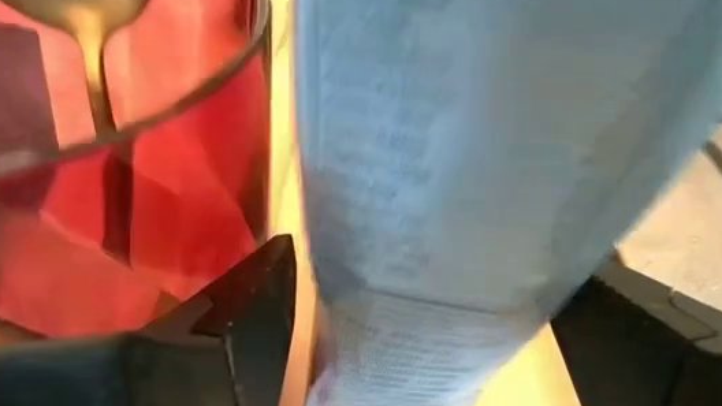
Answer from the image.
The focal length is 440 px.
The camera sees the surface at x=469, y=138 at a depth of 6.2 cm.
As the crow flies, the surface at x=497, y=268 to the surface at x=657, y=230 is 155.8 cm.
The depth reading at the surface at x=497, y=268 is 7.7 cm.
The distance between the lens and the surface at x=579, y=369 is 8.3 cm.
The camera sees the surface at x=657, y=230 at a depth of 134.5 cm.
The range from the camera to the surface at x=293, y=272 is 10.0 cm.
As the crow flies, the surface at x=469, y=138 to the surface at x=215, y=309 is 4.7 cm.
